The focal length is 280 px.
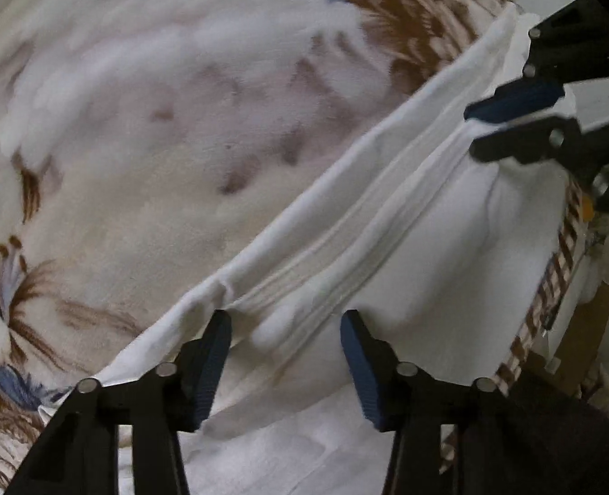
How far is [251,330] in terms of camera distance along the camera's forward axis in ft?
0.289

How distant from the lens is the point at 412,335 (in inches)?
4.11

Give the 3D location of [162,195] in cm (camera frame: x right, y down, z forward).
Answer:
(-4.5, -1.7, 8.0)

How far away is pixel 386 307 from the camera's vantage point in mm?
101

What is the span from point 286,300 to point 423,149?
77 millimetres

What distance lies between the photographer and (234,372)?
0.287ft

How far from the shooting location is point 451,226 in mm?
104

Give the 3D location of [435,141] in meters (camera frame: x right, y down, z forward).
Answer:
(0.055, -0.043, 0.099)

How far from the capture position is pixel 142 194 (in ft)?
0.259

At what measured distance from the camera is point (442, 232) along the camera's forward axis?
103 millimetres

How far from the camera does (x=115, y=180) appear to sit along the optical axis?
0.251 feet

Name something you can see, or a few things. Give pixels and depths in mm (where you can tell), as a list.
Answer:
- fluffy blanket (146, 139)
- white pants (441, 230): 103 mm
- brown-and-cream checked cloth (554, 271)
